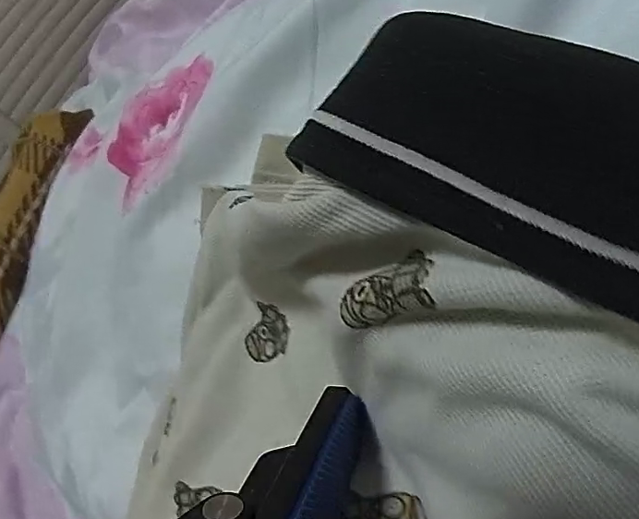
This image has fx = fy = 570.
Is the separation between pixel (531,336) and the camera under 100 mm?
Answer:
yep
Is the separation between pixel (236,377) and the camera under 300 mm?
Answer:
yep
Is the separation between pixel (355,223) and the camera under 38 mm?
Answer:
nope
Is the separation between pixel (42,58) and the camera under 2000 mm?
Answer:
yep
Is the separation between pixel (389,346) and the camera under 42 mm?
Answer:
nope
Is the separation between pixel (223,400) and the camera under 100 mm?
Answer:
nope
